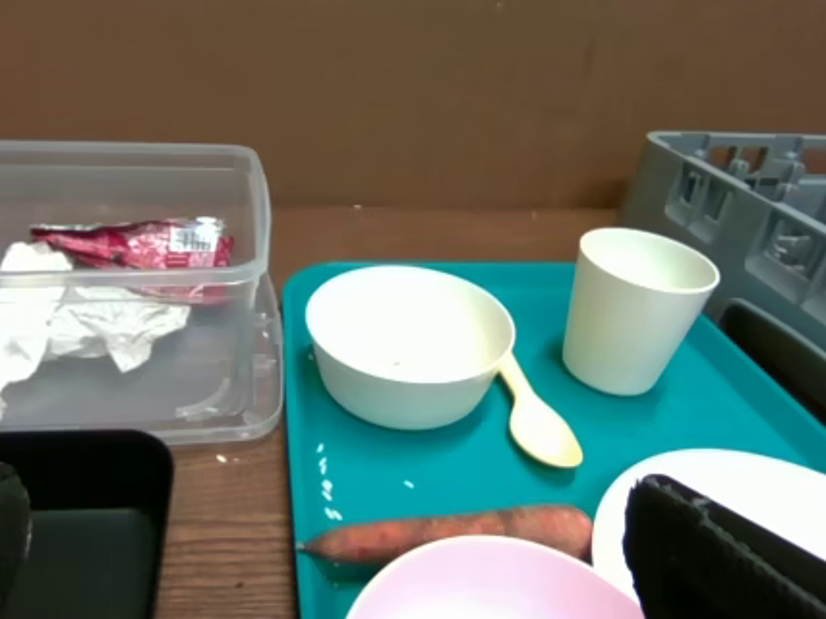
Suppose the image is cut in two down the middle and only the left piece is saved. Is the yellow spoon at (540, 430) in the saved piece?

No.

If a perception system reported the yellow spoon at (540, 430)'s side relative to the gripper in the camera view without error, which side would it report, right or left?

Right.

